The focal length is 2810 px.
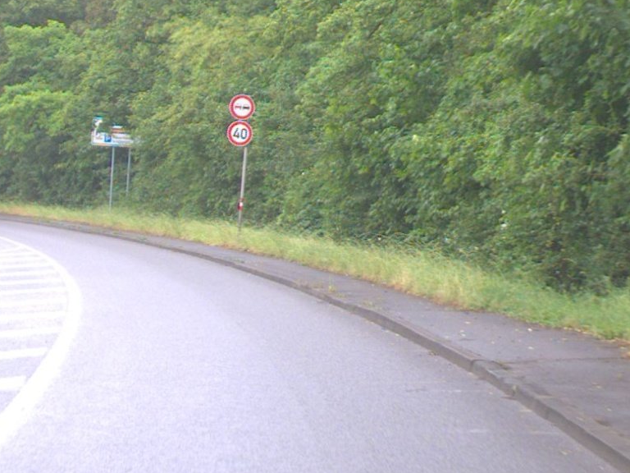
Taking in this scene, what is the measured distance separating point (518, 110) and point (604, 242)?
13.3 feet

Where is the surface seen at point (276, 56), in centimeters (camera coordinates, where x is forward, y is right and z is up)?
(7868, -106, 501)

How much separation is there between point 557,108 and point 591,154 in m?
0.75

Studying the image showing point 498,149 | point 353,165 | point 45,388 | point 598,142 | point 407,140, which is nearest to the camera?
point 45,388

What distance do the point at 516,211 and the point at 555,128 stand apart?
793 centimetres

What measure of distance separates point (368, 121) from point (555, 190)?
20.5m

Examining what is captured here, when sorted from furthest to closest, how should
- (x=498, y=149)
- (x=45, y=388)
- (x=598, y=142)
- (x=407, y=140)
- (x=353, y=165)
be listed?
(x=353, y=165) → (x=407, y=140) → (x=498, y=149) → (x=598, y=142) → (x=45, y=388)

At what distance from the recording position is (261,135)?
66876 millimetres

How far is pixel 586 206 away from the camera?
120ft

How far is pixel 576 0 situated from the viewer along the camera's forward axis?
117 ft

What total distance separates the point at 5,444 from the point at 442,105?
3454cm

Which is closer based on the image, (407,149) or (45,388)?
(45,388)

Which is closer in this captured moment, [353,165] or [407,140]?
[407,140]

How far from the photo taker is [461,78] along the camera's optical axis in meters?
50.8

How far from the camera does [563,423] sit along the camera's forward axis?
19061mm

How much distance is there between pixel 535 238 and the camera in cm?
4336

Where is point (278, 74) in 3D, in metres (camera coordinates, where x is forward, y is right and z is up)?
(79.97, -1.04, 4.57)

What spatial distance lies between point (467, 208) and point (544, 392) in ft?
82.9

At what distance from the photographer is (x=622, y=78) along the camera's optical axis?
32.5m

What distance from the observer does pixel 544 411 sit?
19933 millimetres

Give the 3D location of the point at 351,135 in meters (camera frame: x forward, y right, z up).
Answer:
(59.08, 0.76, 2.12)

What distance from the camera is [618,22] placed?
1156 inches
